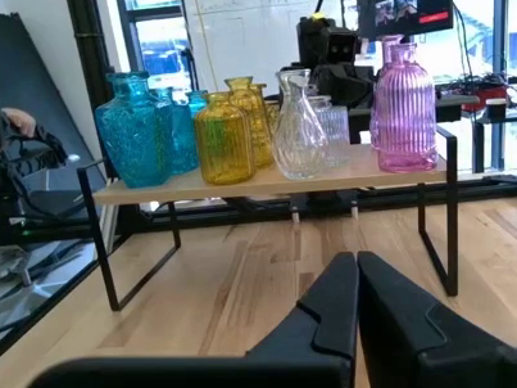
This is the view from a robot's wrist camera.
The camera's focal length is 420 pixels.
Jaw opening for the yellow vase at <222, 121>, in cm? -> Around 5.9 centimetres
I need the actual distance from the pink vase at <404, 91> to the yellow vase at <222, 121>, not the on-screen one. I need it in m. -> Around 0.194 metres
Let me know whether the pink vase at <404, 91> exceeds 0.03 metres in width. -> Yep
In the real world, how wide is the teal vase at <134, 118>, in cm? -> Around 7.8 centimetres
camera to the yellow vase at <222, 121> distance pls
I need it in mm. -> Around 450 millimetres
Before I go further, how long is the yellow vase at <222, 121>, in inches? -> Around 4.1 inches
